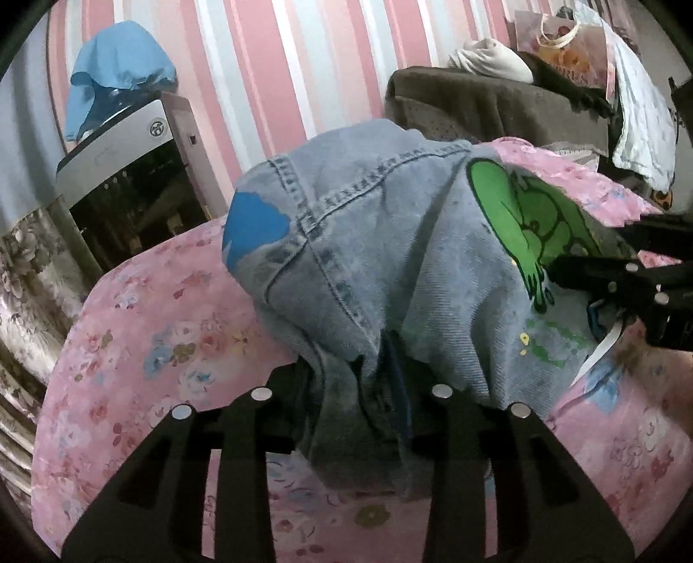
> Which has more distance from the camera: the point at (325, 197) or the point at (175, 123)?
The point at (175, 123).
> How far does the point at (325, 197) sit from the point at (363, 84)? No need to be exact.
0.87 metres.
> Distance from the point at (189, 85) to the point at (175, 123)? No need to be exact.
0.31 metres.
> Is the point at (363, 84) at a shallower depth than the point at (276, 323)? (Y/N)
N.
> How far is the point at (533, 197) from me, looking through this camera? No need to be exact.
0.12 metres.
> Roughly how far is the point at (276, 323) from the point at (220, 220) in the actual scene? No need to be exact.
0.36 metres.
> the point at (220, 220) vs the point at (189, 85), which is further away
The point at (189, 85).
